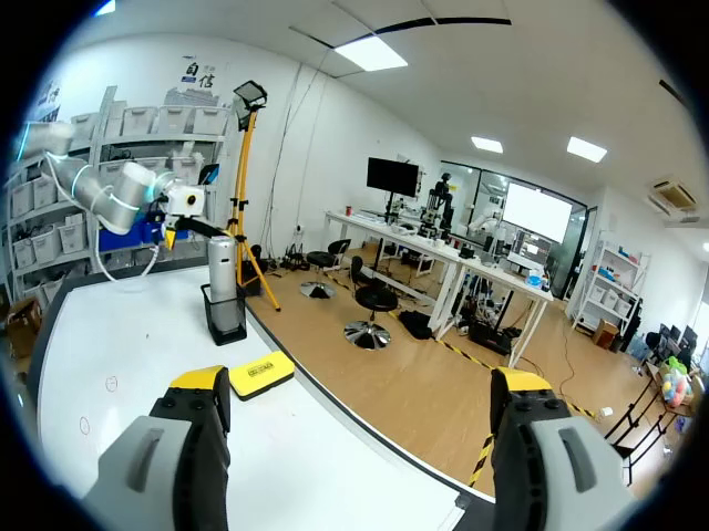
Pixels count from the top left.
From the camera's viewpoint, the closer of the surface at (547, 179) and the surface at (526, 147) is the surface at (526, 147).
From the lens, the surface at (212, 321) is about 1.2 ft away.
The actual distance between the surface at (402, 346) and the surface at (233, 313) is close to 5.2 ft.
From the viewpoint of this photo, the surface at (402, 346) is 5.8 ft away.
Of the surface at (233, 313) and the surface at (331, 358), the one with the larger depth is the surface at (331, 358).
